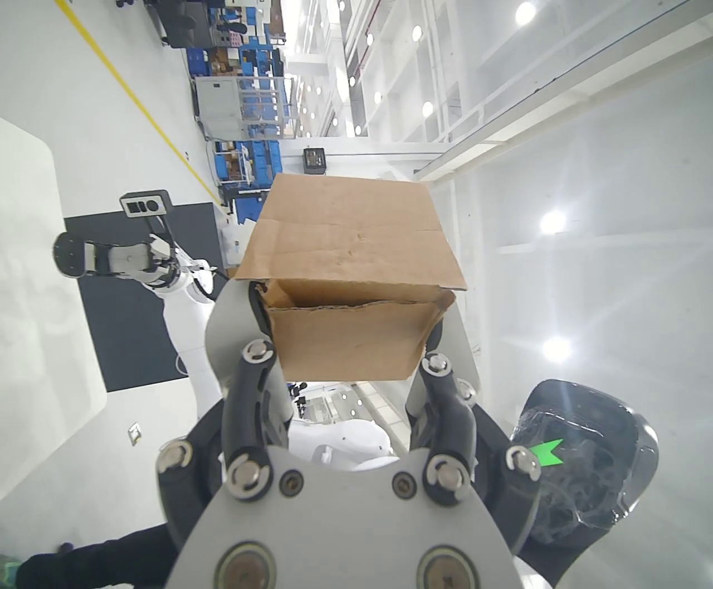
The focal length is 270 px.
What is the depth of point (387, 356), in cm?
13.0
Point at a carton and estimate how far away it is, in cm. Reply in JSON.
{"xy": [346, 289], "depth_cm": 9.9}
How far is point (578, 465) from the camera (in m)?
0.295
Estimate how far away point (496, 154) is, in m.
5.664
